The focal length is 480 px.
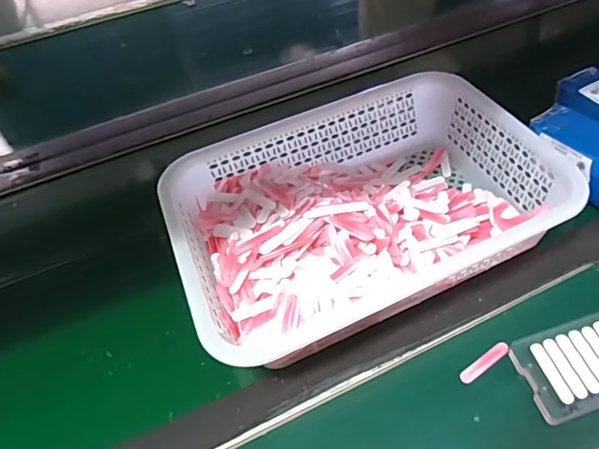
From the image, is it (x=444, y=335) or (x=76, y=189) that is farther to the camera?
(x=76, y=189)

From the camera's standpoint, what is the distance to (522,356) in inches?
14.93

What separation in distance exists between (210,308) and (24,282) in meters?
0.426

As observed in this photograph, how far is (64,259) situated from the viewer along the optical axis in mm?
740

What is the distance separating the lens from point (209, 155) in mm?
533

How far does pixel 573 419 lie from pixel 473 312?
0.379ft

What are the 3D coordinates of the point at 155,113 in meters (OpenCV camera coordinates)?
(-0.209, -0.165, 0.744)

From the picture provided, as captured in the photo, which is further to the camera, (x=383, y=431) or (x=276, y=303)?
(x=276, y=303)

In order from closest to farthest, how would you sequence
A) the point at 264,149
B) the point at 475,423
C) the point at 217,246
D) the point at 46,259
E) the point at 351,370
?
the point at 475,423
the point at 351,370
the point at 217,246
the point at 264,149
the point at 46,259

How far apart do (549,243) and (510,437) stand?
0.651 ft

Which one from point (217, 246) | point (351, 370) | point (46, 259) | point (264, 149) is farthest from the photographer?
point (46, 259)

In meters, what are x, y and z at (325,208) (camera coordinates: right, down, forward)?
(0.027, -0.016, 0.470)

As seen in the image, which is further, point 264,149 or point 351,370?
point 264,149

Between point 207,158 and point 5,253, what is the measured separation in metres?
0.353

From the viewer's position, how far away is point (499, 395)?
1.227ft

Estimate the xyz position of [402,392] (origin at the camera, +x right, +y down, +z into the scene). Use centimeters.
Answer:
(8.5, 13.7, 39.0)

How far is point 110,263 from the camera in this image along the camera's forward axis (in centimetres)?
77.3

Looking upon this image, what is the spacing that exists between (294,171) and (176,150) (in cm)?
30.8

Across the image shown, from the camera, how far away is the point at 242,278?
0.446 m

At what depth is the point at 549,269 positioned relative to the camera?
43.8 centimetres

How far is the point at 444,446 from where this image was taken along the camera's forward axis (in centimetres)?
35.8

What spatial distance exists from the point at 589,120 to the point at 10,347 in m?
0.759

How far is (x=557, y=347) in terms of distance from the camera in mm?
378
